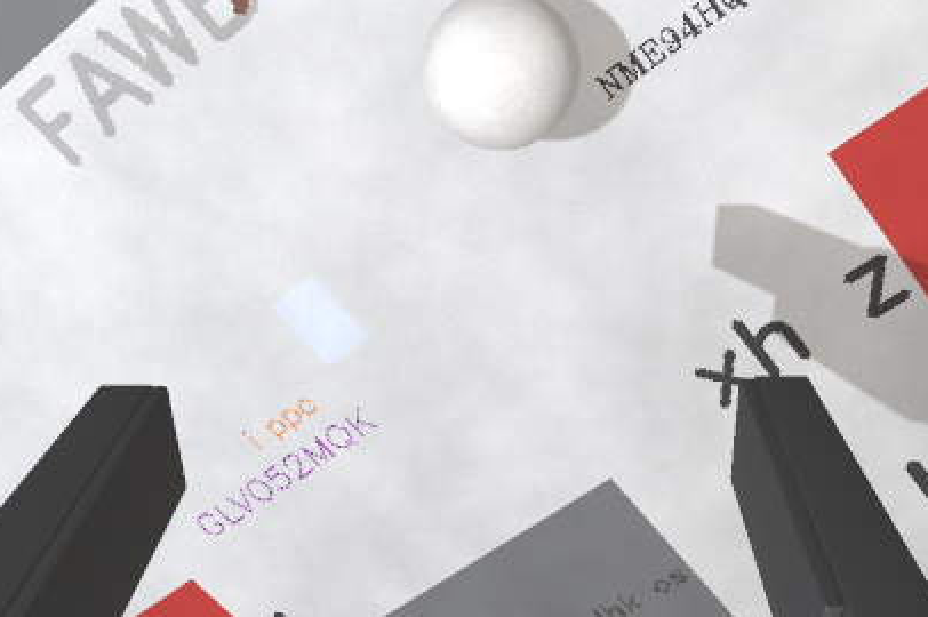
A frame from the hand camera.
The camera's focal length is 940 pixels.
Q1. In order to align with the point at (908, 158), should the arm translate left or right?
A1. right

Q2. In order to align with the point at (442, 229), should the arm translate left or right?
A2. left

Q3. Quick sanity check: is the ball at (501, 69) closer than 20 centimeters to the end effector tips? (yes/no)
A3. yes

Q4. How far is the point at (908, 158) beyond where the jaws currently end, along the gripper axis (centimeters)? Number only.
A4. 16.3

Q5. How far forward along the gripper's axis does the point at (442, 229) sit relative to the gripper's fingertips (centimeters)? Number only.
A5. 16.7

